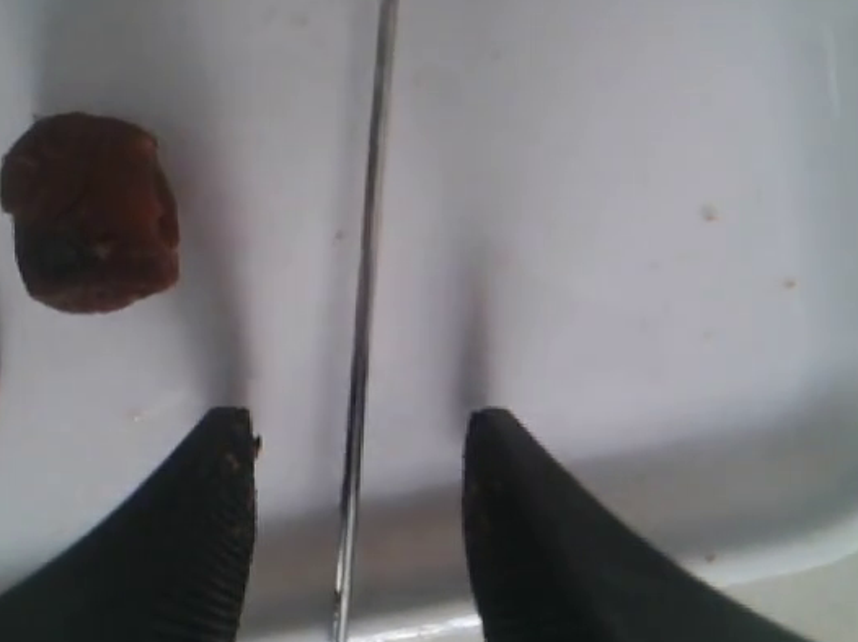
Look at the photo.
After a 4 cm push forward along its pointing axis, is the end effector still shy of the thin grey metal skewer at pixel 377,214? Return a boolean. false
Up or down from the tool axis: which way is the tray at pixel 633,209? up
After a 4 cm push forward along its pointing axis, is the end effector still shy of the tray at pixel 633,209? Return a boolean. false
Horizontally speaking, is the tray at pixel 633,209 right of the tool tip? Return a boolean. true
